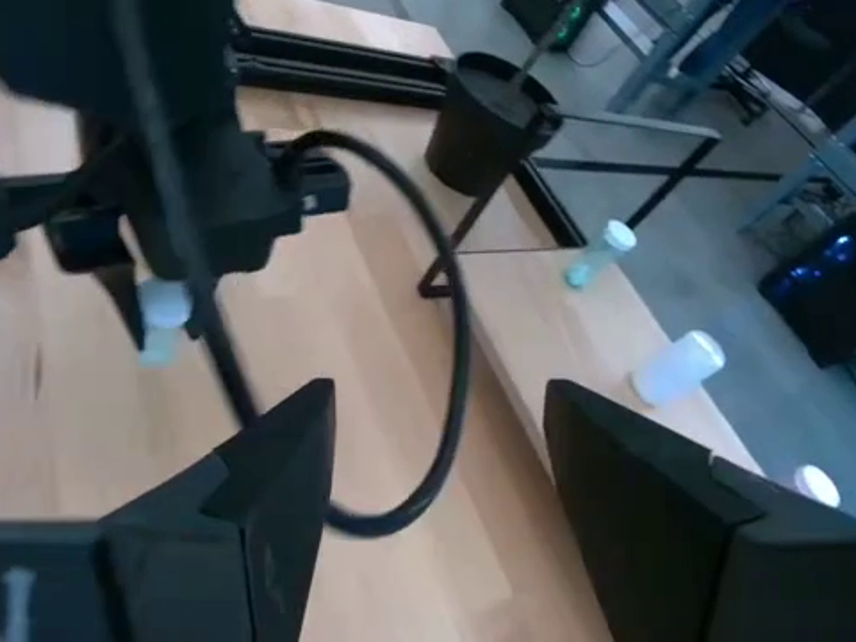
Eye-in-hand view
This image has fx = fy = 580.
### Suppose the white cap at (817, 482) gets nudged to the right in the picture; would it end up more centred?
No.

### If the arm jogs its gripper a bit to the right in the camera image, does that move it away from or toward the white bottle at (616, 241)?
Toward.

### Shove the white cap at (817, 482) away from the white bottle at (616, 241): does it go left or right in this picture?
Right.

